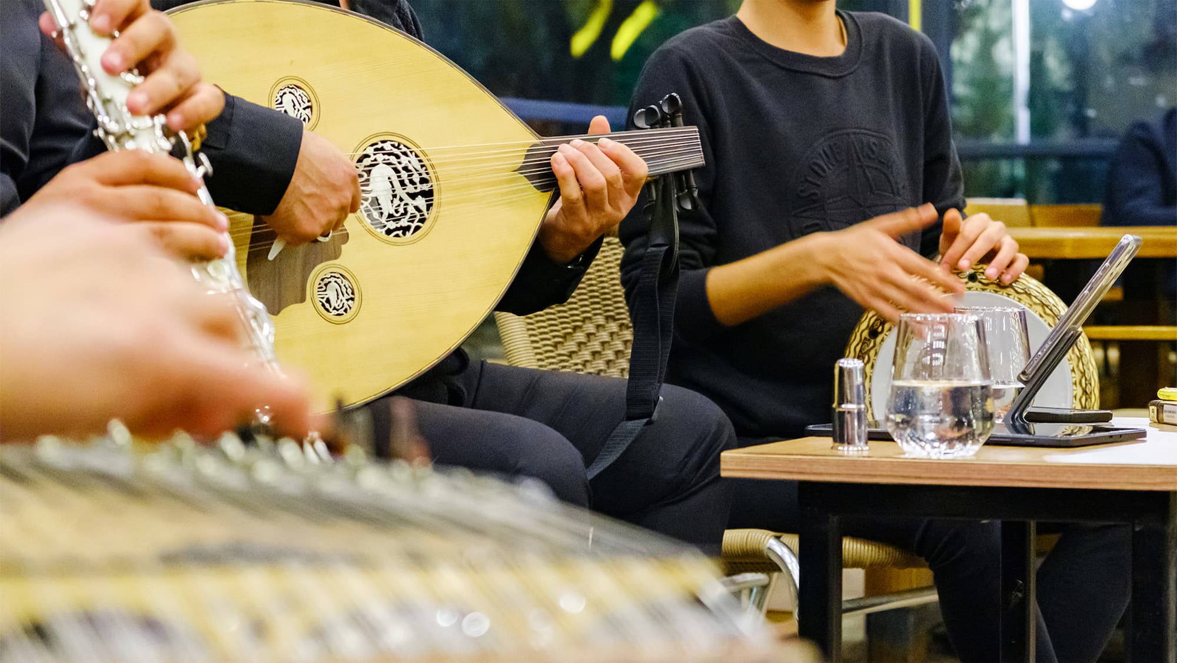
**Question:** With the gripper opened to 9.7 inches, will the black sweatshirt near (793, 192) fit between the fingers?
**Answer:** No.

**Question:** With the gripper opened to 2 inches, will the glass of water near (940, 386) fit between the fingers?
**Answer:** No.

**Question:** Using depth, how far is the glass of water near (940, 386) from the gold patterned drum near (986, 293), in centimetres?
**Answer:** About 42.3 centimetres, straight-line.

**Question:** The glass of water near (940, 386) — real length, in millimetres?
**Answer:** close to 130 millimetres

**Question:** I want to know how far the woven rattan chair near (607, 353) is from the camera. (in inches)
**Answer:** It's roughly 101.4 inches from the lens.

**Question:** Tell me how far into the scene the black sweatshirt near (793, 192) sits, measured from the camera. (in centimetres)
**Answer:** Around 227.2 centimetres.

